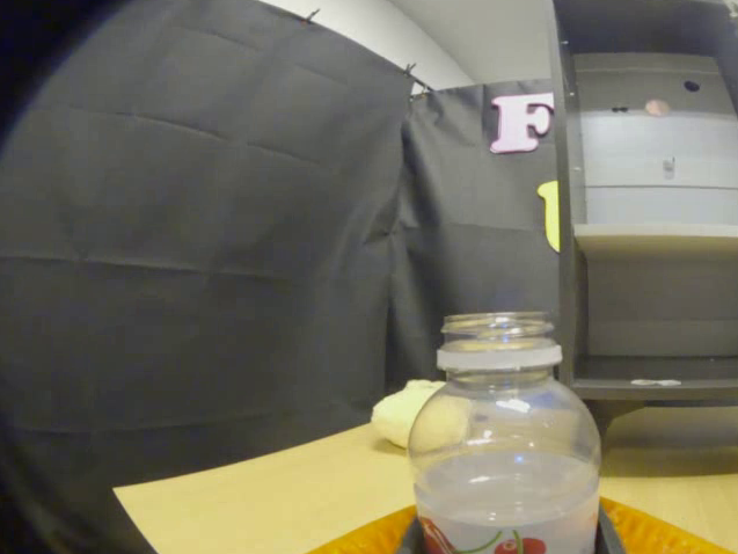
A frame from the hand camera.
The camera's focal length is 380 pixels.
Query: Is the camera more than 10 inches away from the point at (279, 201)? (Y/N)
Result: Y.
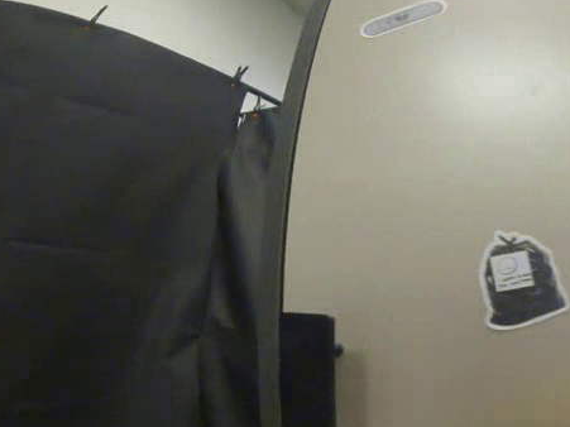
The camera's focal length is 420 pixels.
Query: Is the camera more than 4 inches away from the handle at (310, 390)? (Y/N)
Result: Y.
